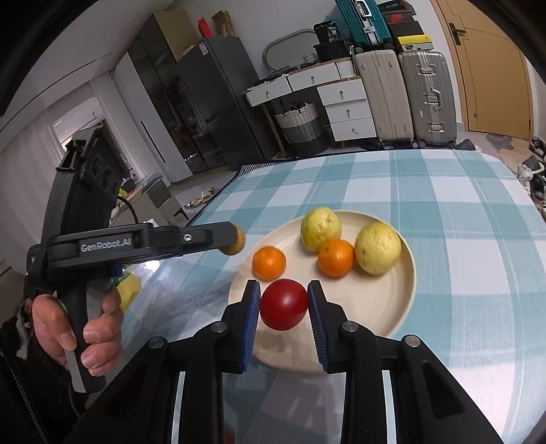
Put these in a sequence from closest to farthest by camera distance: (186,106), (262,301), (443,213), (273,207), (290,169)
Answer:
(262,301), (443,213), (273,207), (290,169), (186,106)

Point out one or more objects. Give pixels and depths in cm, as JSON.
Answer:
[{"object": "red tomato", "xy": [284, 304], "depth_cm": 11.8}, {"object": "kiwi", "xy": [235, 244], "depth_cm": 15.7}, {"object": "cream plate", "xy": [403, 297], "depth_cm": 16.4}]

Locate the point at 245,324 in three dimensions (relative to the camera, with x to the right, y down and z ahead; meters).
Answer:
(-0.016, 0.038, 0.083)

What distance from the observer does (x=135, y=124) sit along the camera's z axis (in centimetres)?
241.1

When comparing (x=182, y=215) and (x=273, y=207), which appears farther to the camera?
(x=182, y=215)

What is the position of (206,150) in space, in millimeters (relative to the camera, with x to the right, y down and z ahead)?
(-990, -1115, 2425)

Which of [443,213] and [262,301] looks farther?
[443,213]

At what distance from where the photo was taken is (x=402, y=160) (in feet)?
1.174

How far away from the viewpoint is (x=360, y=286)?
8.09 inches

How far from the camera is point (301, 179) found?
42.0 cm

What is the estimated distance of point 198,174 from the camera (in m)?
2.811

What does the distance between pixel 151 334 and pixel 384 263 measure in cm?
32.5

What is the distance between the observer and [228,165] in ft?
7.476

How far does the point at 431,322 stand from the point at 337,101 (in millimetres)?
1688

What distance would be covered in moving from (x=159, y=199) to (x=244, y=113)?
3.550 feet

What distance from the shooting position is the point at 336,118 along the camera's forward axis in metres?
1.489

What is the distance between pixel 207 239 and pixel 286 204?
249 mm

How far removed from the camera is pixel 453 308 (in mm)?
144
